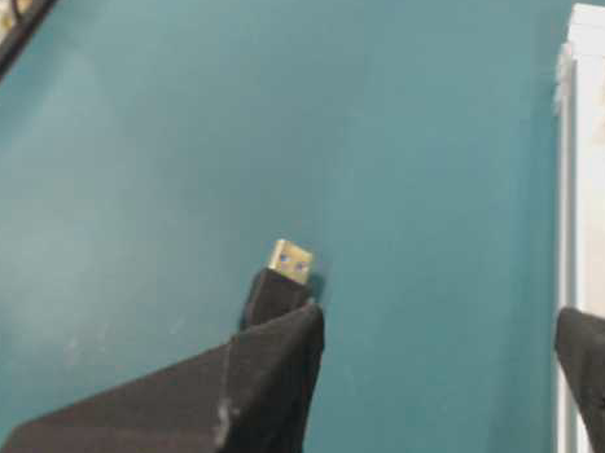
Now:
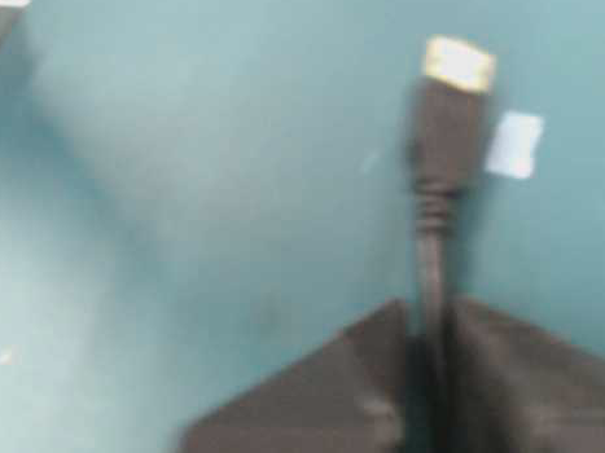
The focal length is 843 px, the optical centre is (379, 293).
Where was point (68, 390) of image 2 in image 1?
out of view
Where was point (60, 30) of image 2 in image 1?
[13, 293]
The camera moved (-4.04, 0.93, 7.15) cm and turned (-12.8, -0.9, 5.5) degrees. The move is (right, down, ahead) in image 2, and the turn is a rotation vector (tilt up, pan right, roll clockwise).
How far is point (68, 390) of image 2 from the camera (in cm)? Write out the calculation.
Match in image 1: out of view, so can't triangulate
Estimated depth ≈ 14.3 cm
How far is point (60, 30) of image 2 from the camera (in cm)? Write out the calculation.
Match in image 1: (13, 293)
Lens distortion: small
Without the rotation = (13, 293) rotated by (12.8, 0.9, -5.5) degrees = (14, 138)
Shift in y = 138 - 30 = 108 px
Pixels from centre = 138 - 293 = -155 px
Depth = (focal length * move down - pixels from centre * move ahead) / shift = (843 * 0.93 - (-155) * 7.15) / 108 = (783.99 - (-1108.25)) / 108 = 1892.24 / 108 = 17.5 cm
